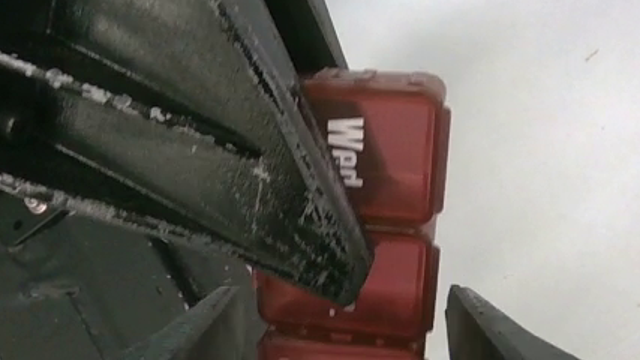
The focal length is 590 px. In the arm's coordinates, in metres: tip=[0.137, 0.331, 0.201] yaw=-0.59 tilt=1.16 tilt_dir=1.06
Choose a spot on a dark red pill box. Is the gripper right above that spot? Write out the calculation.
Dark red pill box: pixel (393, 309)
Going straight down, the gripper lands at: (343, 298)
Offset right in the picture ~ 0.015 m
Offset up in the picture ~ -0.006 m
Picture right, in the arm's axes = (cos(yaw), sin(yaw)) = (cos(-0.59), sin(-0.59)) = (0.831, -0.556)
Picture up, in the arm's axes = (-sin(yaw), cos(yaw)) = (0.556, 0.831)
Move = offset right * picture right + offset up * picture up = 0.015 * (0.831, -0.556) + (-0.006) * (0.556, 0.831) = (0.009, -0.013) m
New position = tip + move = (0.137, 0.331) + (0.009, -0.013) = (0.146, 0.318) m
Distance to move = sqrt(0.009**2 + (-0.013)**2) = 0.016 m
Lined up (within 0.02 m)? 0.016 < 0.02, so yes
